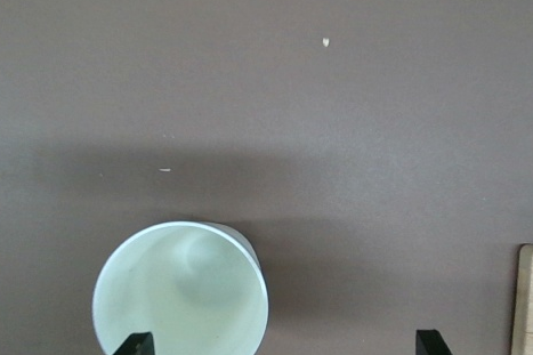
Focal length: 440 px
For this frame, decide whether the end effector is aligned with the cup at (183,282) to within 5 centimetres.

Nope

Along the gripper's forward direction, how far do the fingertips have left to the cup at (183,282)?

10.0 centimetres

